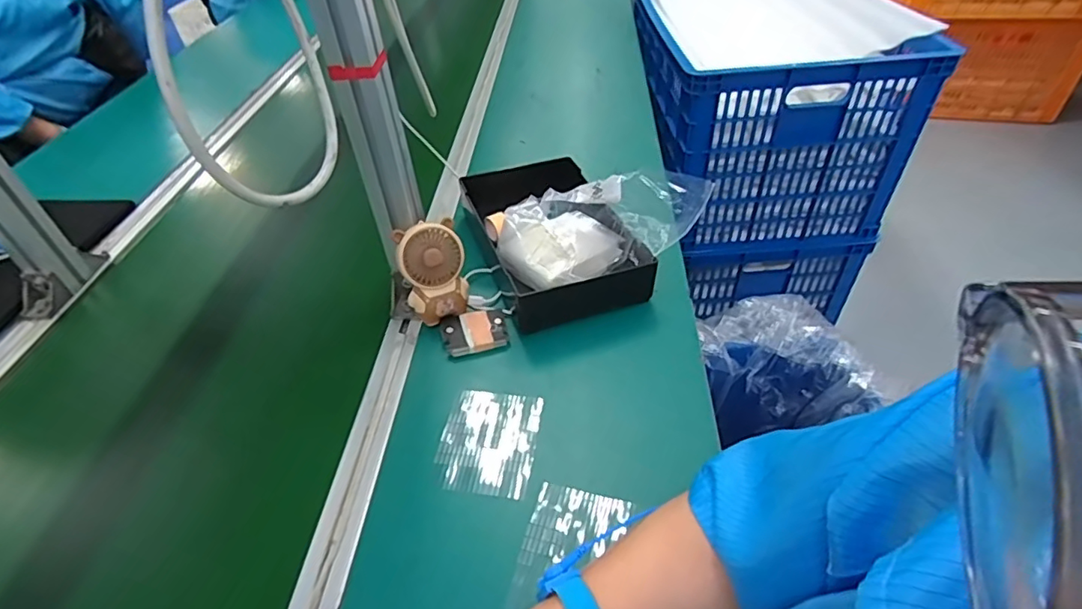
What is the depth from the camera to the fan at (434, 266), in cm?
59.6
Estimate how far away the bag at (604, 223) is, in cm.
65.4
